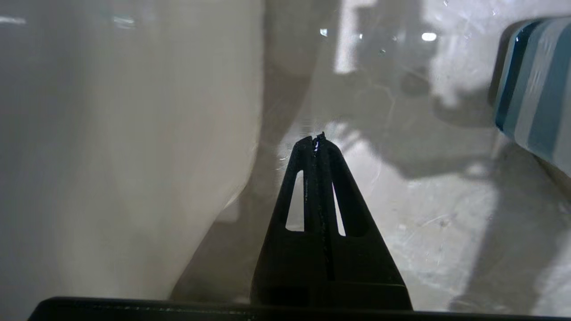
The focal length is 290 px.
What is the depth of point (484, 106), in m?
0.277
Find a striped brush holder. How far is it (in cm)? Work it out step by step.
Pixel: (533, 89)
Edges: (532, 20), (532, 153)
Size in the image = 153 - 20 = 133 px
Actual size ≈ 11.1 cm
Depth = focal length · actual size / size in the image = 290 · 11.1 / 133 = 24.2 cm
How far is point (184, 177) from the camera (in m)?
0.390
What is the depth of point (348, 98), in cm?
30.2
